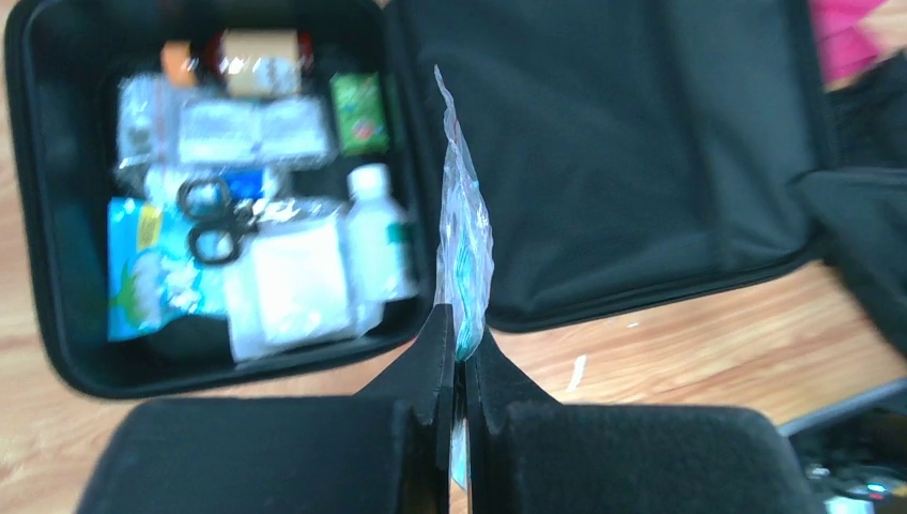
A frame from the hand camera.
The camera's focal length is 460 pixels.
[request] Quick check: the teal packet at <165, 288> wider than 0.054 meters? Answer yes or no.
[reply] yes
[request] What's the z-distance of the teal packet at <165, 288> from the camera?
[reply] The scene depth at the teal packet at <165, 288> is 0.312 meters.
